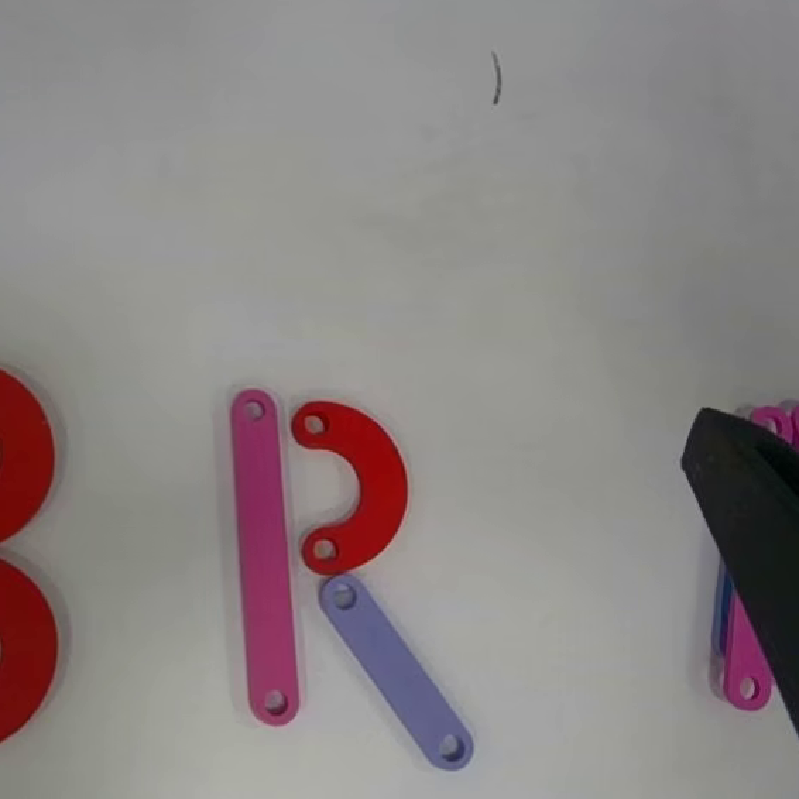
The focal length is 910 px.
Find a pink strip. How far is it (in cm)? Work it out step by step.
Pixel: (273, 681)
Opposite edges: (254, 388), (275, 725)
Span in the image = √((275 - 254)² + (725 - 388)²) = 338 px
Physical span ≈ 13.1 cm
Depth = focal length × physical span / span in the image = 910 × 13.1 / 338 = 35.3 cm
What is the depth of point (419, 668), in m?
0.354
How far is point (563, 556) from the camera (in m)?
0.376
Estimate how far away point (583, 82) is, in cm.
42.7
